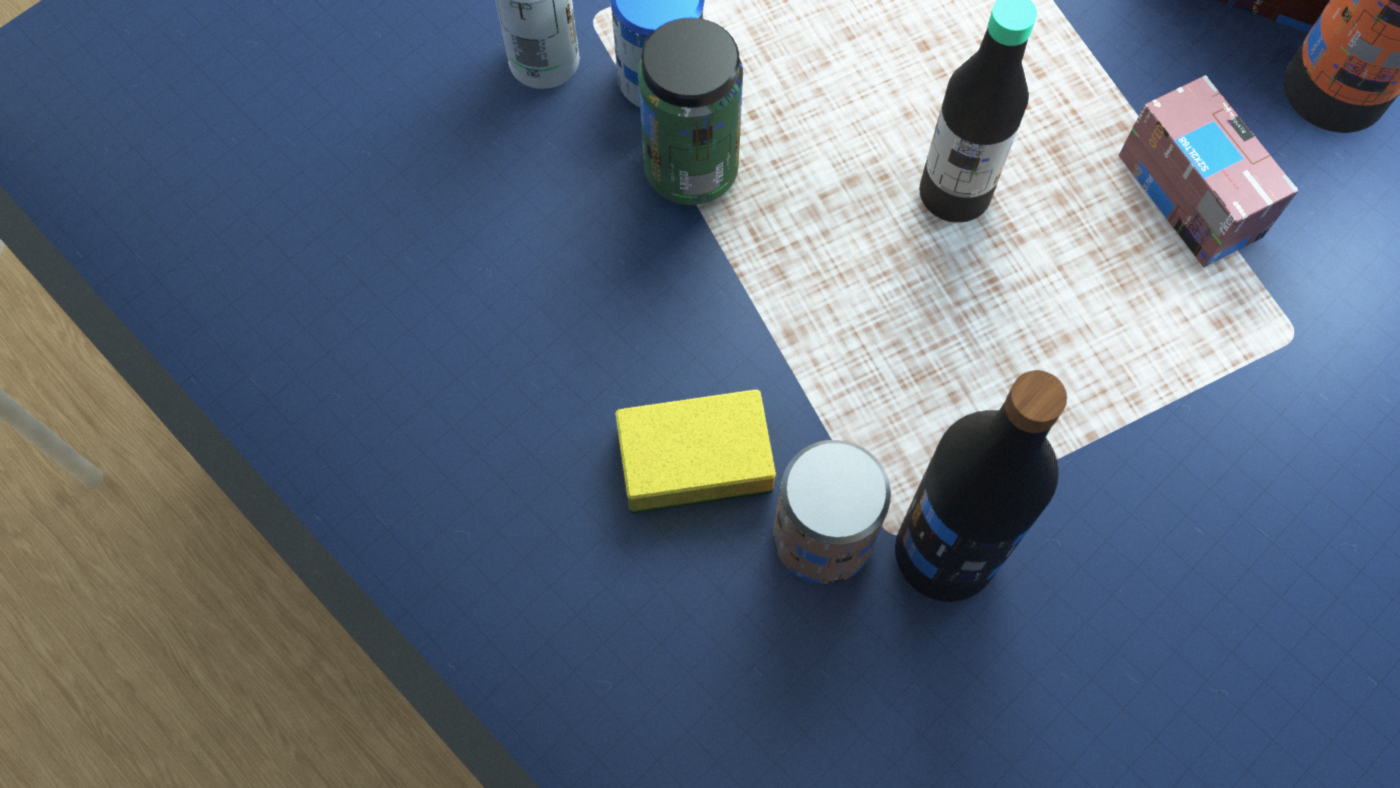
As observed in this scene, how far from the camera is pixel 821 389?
1.068 m

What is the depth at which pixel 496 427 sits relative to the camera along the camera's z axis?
1.056 meters

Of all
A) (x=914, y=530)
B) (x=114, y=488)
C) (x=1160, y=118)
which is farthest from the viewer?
(x=114, y=488)

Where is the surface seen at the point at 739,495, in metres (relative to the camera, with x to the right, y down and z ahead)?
(0.030, 0.076, 1.029)

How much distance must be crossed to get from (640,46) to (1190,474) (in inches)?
21.09

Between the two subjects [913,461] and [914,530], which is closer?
[914,530]

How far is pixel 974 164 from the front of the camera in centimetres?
104.3

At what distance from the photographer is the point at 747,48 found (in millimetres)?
1191

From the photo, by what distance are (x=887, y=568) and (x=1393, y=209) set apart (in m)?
0.527

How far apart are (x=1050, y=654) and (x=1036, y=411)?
31.7cm

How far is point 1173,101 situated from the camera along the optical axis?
1081mm

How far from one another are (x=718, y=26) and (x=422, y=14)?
325mm

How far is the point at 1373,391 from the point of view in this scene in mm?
1068

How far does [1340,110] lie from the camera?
1.133m

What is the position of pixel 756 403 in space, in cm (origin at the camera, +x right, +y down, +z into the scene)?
(4.2, 0.7, 102.4)

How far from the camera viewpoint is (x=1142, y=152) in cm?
111.4

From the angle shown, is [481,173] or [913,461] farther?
[481,173]
